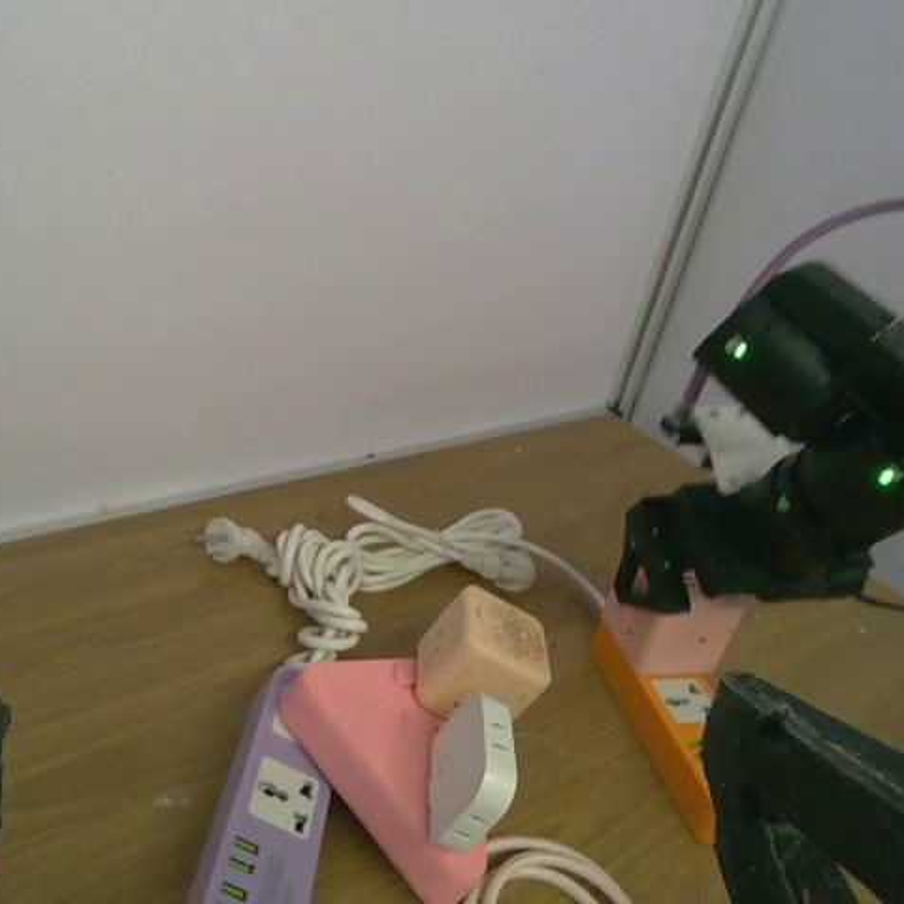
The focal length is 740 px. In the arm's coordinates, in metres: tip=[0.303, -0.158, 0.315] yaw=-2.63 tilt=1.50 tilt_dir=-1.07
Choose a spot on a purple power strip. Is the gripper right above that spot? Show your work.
Purple power strip: pixel (262, 842)
Going straight down, the gripper lands: below the image
Error right in the image ~ -0.007 m
Error up in the image ~ 0.147 m
Image right, in the arm's axes = (cos(yaw), sin(yaw)) = (cos(-2.63), sin(-2.63)) = (-0.872, -0.490)
Image up, in the arm's axes = (-sin(yaw), cos(yaw)) = (0.490, -0.872)
Move = error right * image right + error up * image up = -0.007 * (-0.872, -0.490) + 0.147 * (0.490, -0.872) = (0.078, -0.125) m
Target = tip + move = (0.303, -0.158) + (0.078, -0.125) = (0.381, -0.283) m
Length of the move = sqrt(0.078**2 + (-0.125)**2) = 0.147 m
Lined up (within 0.02 m)? 0.147 >= 0.02, so no
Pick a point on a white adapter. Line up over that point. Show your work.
White adapter: pixel (471, 786)
Going straight down, the gripper lands: below the image
Error right in the image ~ 0.083 m
Error up in the image ~ 0.148 m
Image right, in the arm's axes = (cos(yaw), sin(yaw)) = (cos(-2.63), sin(-2.63)) = (-0.872, -0.490)
Image up, in the arm's axes = (-sin(yaw), cos(yaw)) = (0.490, -0.872)
Move = error right * image right + error up * image up = 0.083 * (-0.872, -0.490) + 0.148 * (0.490, -0.872) = (0.000, -0.170) m
Target = tip + move = (0.303, -0.158) + (0.000, -0.170) = (0.303, -0.328) m
Length of the move = sqrt(0.000**2 + (-0.170)**2) = 0.170 m
Already lined up (within 0.02 m)? 0.170 >= 0.02, so no
